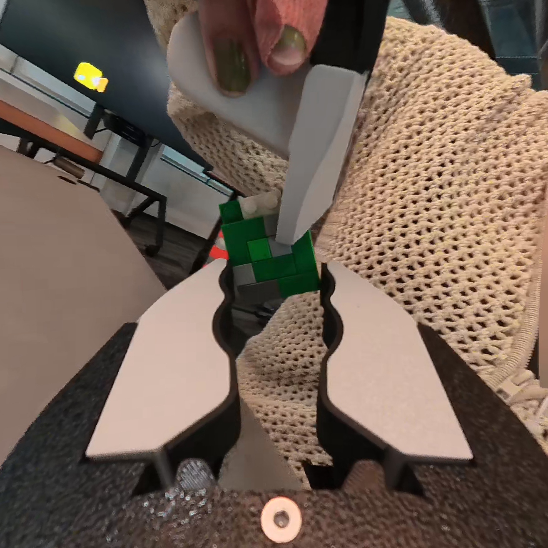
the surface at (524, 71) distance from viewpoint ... 2.727 metres
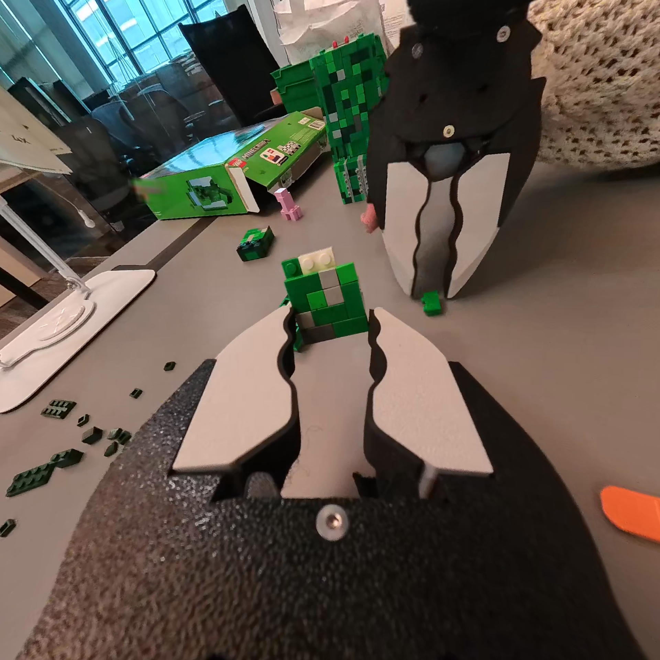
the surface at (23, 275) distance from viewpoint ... 2.726 metres
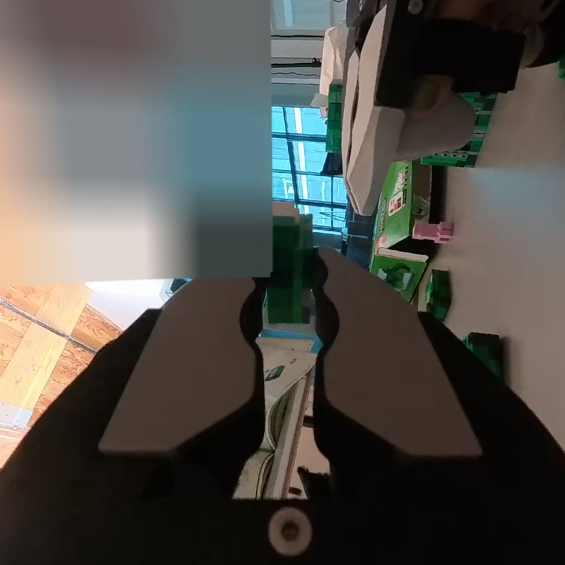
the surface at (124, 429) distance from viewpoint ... 0.067 metres
